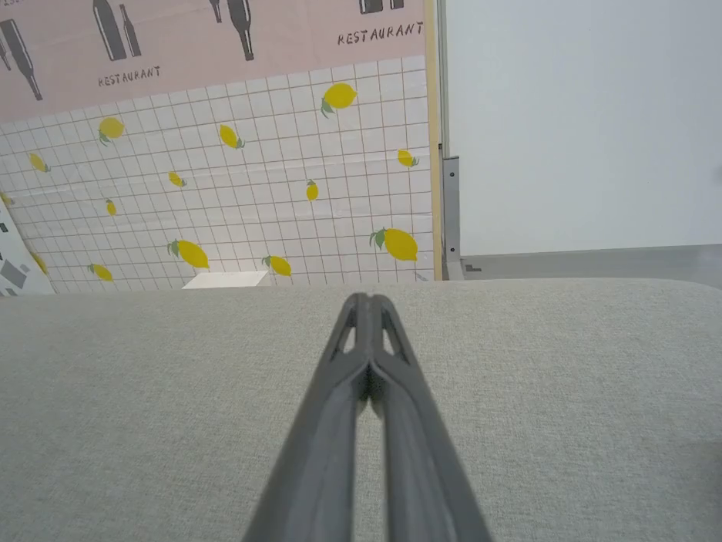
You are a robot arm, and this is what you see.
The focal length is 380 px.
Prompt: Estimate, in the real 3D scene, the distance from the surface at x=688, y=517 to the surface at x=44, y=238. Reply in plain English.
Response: It comes to 57.9 inches.

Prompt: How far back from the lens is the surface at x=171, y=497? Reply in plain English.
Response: It's roughly 8.9 inches from the lens.

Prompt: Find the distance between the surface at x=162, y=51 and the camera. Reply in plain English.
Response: 32.2 inches, roughly.

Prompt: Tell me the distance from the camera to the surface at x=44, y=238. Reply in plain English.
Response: It's about 43.7 inches away.

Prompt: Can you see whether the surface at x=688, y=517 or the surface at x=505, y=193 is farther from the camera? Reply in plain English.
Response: That's the surface at x=505, y=193.

